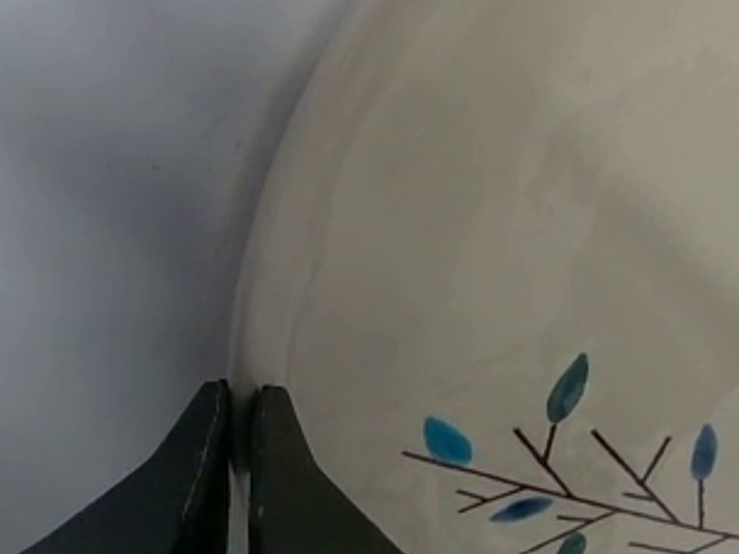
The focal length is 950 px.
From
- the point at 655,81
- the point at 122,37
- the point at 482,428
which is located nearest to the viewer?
the point at 122,37

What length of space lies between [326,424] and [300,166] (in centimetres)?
4.5

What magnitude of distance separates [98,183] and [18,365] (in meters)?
0.03

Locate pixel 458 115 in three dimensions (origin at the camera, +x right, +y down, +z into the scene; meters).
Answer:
(0.013, -0.024, 0.141)

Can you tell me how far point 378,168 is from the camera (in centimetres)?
14.2

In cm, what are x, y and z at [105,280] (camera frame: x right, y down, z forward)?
(-4.0, 0.1, 14.0)

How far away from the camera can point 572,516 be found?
0.18 meters

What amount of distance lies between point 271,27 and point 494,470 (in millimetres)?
88

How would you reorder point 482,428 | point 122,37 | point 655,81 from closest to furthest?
point 122,37 < point 655,81 < point 482,428

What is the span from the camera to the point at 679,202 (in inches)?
6.18

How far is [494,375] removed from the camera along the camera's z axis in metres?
0.16

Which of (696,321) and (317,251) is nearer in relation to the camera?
(317,251)

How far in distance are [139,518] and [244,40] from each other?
0.232 feet

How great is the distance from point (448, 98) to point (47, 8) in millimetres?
57

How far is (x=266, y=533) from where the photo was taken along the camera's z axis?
8.6cm

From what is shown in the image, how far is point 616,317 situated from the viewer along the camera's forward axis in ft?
0.54

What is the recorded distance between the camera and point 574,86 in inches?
5.67

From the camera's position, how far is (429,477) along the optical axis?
0.554ft

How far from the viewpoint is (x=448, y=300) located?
0.15 m

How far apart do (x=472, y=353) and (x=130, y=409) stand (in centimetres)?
5.7

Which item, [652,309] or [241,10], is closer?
[241,10]

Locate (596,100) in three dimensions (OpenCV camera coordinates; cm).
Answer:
(3.4, -2.6, 14.6)

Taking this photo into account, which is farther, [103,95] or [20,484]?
[20,484]
